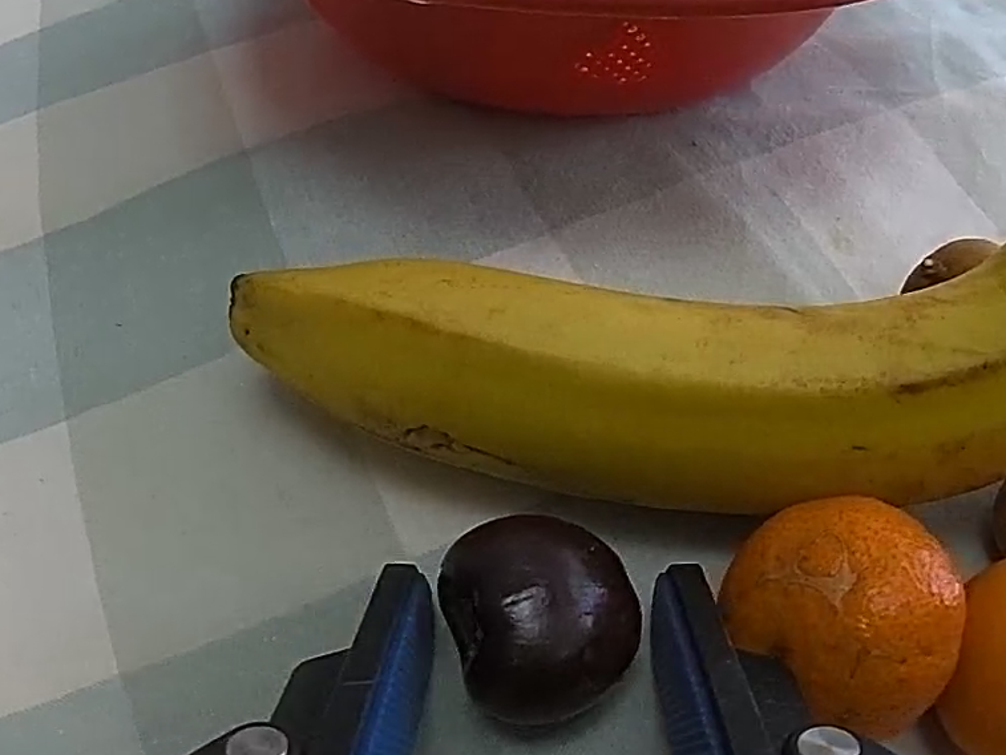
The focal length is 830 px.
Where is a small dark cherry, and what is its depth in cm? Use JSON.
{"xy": [542, 636], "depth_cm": 10.9}
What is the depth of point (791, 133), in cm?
19.7
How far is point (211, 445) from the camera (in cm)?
14.5
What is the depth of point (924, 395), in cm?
11.7
